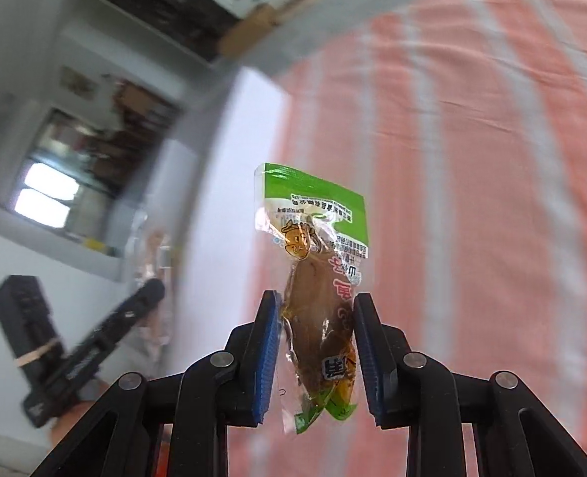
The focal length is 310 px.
pixel of the striped cloth = (x=518, y=141)
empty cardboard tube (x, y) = empty cardboard tube not visible
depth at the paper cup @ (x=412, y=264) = not found
